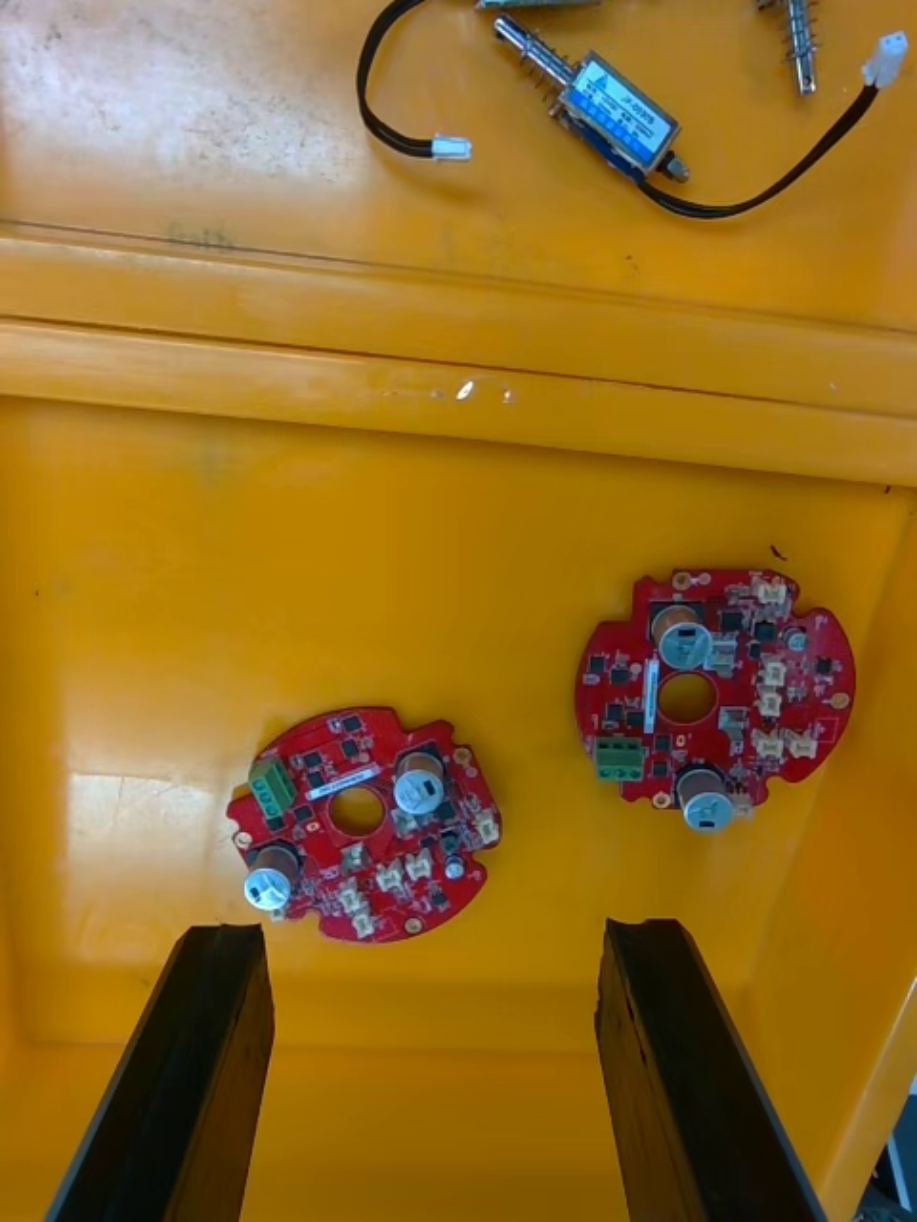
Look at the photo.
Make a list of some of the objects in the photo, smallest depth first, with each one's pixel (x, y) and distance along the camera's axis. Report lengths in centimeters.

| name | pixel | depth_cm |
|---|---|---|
| red circuit board | [784, 680] | 24.1 |
| red circuit board | [404, 879] | 26.4 |

